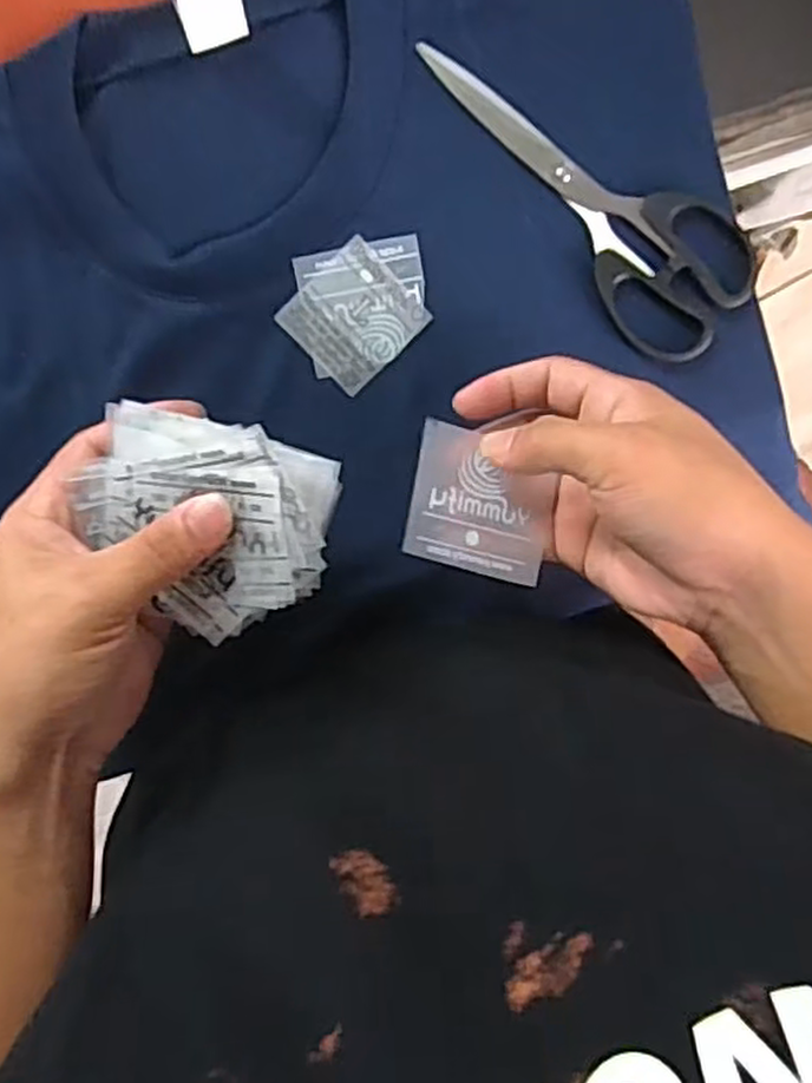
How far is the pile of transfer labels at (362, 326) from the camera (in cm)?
38.6
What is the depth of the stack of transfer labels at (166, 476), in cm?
32.2
